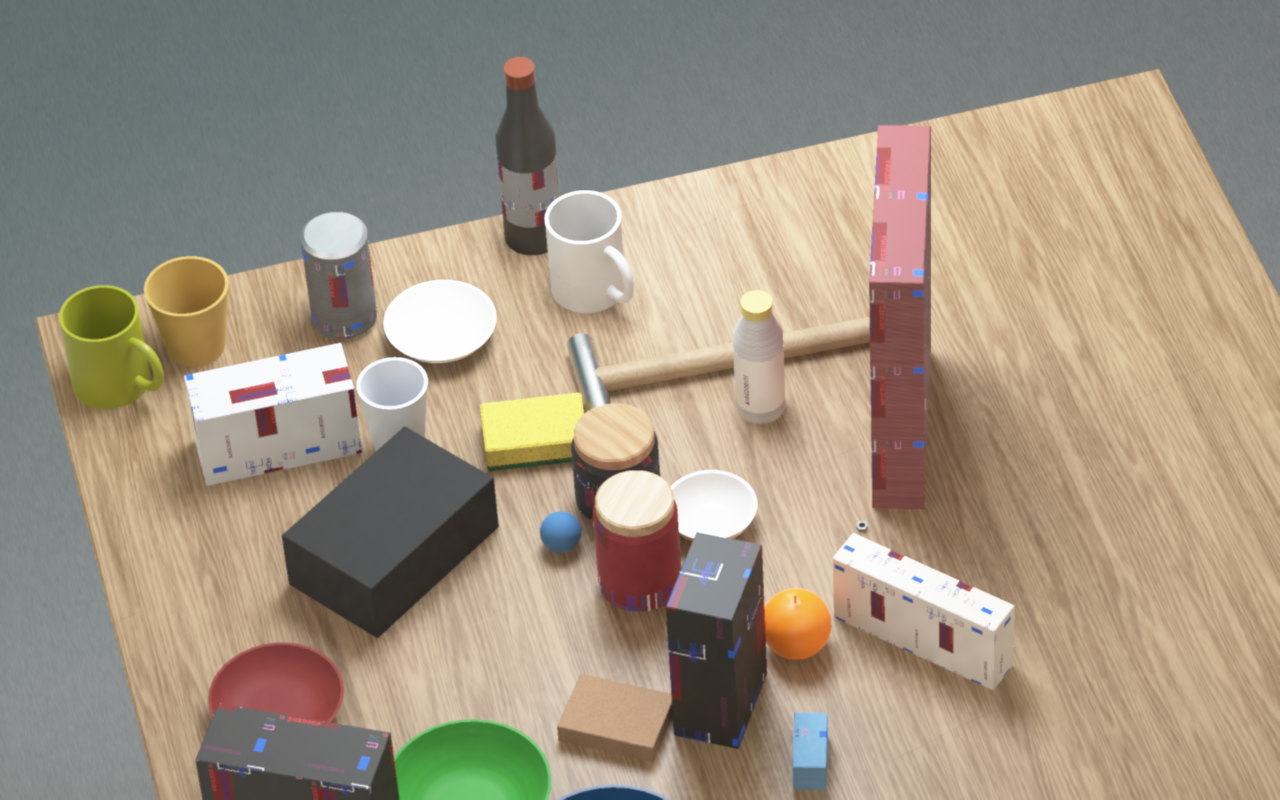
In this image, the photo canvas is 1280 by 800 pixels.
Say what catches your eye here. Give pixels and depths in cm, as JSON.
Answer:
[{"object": "bowl", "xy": [280, 682], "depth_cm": 428.1}]

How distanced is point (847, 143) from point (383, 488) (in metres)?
0.704

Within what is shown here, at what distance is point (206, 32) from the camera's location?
6.129 meters

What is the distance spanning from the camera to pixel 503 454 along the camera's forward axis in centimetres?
444.4

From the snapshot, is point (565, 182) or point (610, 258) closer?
point (610, 258)

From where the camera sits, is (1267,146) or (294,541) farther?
(1267,146)

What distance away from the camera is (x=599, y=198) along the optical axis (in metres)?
4.583

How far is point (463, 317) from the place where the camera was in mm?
4600

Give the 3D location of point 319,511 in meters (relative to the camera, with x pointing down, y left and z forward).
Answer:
(0.105, 0.303, 4.337)

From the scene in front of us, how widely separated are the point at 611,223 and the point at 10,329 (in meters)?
1.393

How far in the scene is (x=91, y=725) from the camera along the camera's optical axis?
530.6 centimetres

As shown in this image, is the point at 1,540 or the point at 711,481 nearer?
the point at 711,481

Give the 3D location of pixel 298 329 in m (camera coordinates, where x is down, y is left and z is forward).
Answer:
(-0.071, 0.343, 4.606)

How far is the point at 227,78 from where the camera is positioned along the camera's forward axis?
6.064 meters

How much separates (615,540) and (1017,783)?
1.426ft

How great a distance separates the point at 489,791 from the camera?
4.180 m

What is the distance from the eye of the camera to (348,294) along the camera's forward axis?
454.3 centimetres

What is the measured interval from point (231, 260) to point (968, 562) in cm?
172.5
